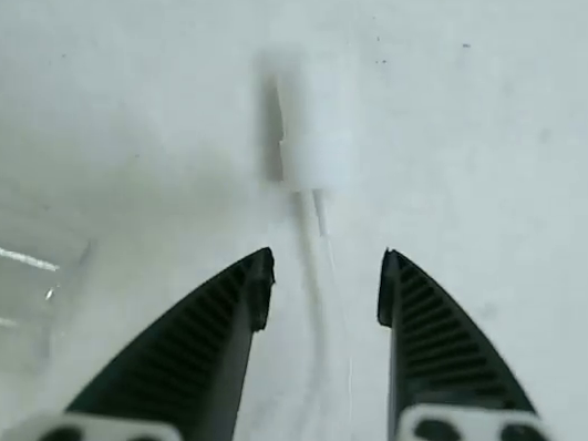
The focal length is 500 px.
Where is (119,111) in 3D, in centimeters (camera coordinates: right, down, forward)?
(-6.0, -3.7, 17.3)

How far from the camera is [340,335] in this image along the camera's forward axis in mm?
195

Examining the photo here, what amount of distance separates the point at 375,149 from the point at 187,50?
7.6 centimetres

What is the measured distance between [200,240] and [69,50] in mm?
77

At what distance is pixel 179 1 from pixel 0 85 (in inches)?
2.55

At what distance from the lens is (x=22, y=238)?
0.17 meters

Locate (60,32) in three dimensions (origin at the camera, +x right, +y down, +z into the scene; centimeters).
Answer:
(-7.7, -6.2, 16.8)

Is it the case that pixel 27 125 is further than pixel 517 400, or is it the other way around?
pixel 27 125

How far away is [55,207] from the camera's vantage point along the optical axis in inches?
6.85

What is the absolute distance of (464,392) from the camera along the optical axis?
86 millimetres

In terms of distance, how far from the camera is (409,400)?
8.5 centimetres

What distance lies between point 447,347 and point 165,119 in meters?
0.12

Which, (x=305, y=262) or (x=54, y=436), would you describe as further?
(x=305, y=262)

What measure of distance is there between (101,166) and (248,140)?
0.168ft

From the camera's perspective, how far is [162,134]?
0.579ft

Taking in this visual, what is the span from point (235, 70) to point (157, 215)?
0.06 m

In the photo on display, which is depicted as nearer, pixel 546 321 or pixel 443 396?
pixel 443 396

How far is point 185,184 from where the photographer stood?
0.18 meters

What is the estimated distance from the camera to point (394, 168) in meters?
0.19

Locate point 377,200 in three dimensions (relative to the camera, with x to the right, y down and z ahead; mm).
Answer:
(32, -8, 191)

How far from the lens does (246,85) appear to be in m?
0.18
